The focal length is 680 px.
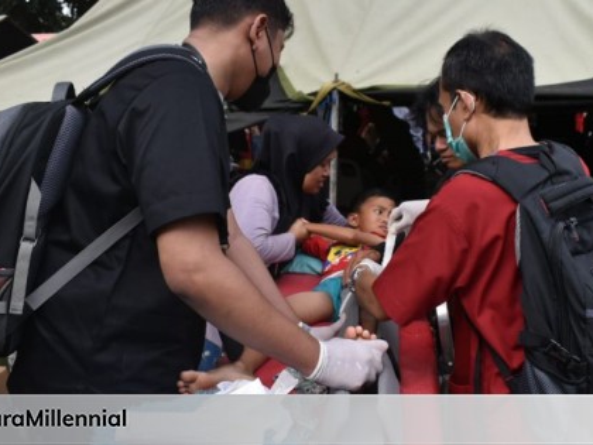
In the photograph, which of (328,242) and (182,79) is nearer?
(182,79)

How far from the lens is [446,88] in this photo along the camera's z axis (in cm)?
202

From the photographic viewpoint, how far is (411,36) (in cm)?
446

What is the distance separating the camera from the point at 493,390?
1.79 meters

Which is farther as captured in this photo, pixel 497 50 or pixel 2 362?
pixel 2 362

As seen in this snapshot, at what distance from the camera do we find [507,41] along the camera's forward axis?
77.6 inches

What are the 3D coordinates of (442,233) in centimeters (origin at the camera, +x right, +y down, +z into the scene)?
(38, 3, 176)

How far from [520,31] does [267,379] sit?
297cm

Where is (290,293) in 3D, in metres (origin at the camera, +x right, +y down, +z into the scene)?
(-0.03, 0.36, 3.48)

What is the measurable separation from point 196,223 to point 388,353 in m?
1.19

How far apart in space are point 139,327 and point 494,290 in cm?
91

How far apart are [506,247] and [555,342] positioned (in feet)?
0.88

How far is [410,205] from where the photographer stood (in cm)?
235

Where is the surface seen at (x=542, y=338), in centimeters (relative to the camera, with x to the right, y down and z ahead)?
(62, 29, 168)

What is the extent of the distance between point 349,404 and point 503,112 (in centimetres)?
99

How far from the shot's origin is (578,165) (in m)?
1.84

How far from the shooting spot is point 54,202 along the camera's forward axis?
146cm

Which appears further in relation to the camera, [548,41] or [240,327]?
[548,41]

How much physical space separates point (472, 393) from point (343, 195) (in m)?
4.25

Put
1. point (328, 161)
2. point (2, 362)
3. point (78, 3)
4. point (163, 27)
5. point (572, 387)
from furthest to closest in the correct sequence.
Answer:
1. point (78, 3)
2. point (163, 27)
3. point (328, 161)
4. point (2, 362)
5. point (572, 387)

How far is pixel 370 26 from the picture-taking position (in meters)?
4.65

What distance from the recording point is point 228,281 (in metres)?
1.33

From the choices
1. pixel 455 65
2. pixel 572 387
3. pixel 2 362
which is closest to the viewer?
pixel 572 387
